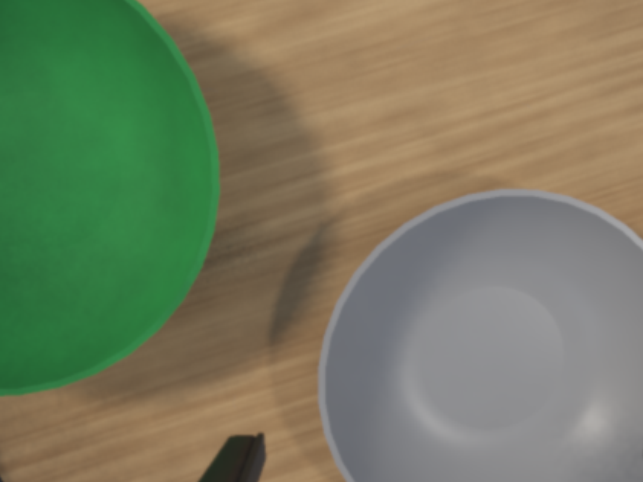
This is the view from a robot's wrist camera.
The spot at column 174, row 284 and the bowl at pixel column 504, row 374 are 16.9 cm apart.
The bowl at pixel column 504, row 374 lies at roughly 34.1 cm from the camera.
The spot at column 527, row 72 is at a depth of 32.9 cm.
